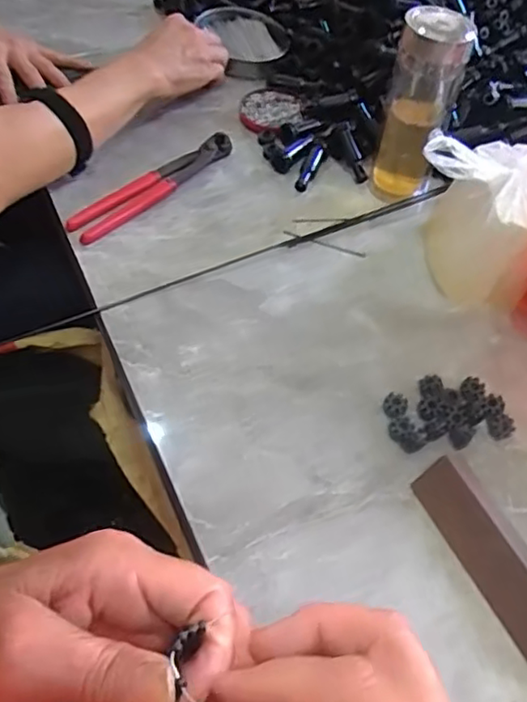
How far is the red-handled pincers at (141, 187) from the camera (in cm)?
62.4
